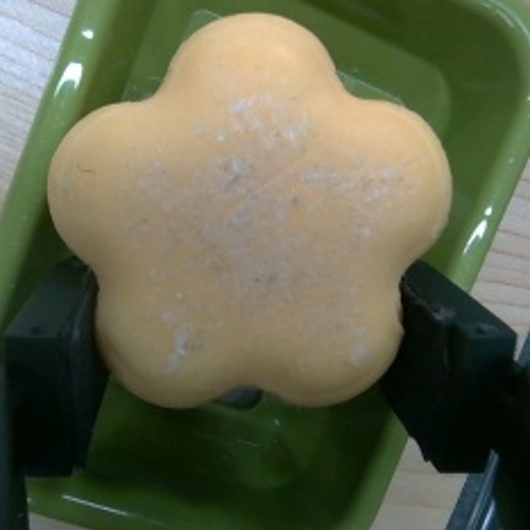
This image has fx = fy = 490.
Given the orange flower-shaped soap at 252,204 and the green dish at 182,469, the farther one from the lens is the green dish.
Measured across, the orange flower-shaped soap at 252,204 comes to 6.2 centimetres.
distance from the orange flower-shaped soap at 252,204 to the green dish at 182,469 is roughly 7.8 centimetres
